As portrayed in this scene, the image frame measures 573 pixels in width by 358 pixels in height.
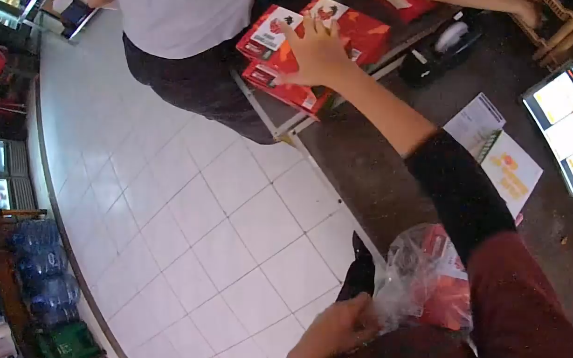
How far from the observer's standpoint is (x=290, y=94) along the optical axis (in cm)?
50.8

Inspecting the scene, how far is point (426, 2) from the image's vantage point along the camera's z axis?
1.435 ft

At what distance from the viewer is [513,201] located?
0.362m

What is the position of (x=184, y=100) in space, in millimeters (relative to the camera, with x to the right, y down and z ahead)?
(-275, -210, 708)

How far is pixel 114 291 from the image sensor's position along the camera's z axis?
1736 millimetres

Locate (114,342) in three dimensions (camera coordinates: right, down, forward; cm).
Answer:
(-145.8, 125.5, 172.4)

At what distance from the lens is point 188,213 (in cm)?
156.7

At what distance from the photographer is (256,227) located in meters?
1.438

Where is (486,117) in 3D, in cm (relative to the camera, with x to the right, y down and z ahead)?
(37.8, -12.9, 44.5)

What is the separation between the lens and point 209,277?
1487 millimetres

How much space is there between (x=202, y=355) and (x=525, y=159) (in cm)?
179.1

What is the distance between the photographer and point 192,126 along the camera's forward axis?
1.593 m

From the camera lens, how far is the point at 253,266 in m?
1.424
